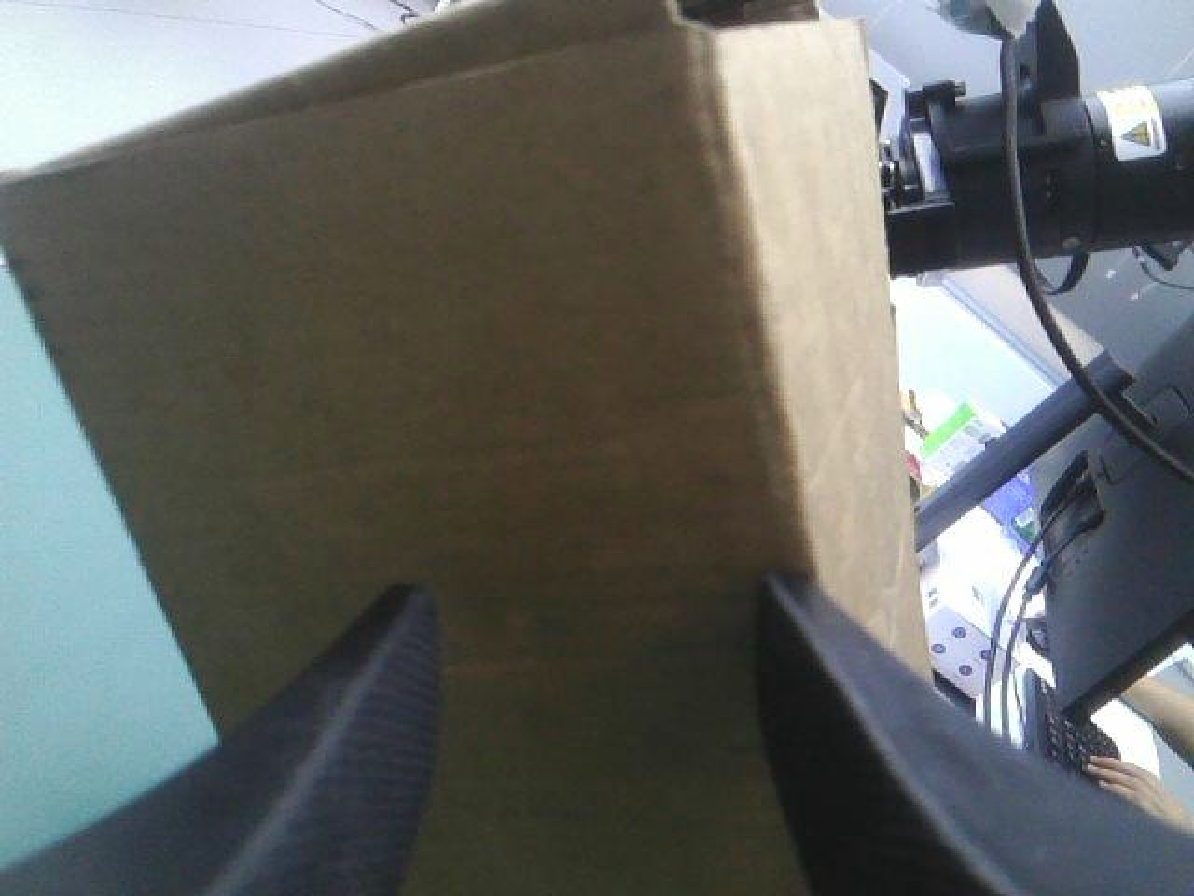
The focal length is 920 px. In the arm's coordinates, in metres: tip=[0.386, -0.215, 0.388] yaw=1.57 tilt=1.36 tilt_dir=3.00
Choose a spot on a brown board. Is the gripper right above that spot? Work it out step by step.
Brown board: at (469, 336)
Spot straight below the gripper: (601, 644)
Offset right in the image ≈ -0.033 m
Offset up in the image ≈ 0.017 m
Image right, in the arm's axes = (cos(yaw), sin(yaw)) = (cos(1.57), sin(1.57)) = (0.001, 1.000)
Image up, in the arm's axes = (-sin(yaw), cos(yaw)) = (-1.000, 0.001)
Move = offset right * image right + offset up * image up = -0.033 * (0.001, 1.000) + 0.017 * (-1.000, 0.001) = (-0.017, -0.033) m
Target = tip + move = (0.386, -0.215) + (-0.017, -0.033) = (0.369, -0.248) m
Distance to move = sqrt((-0.017)^2 + (-0.033)^2) = 0.037 m
Lined up (within 0.02 m)? 0.037 >= 0.02, so no
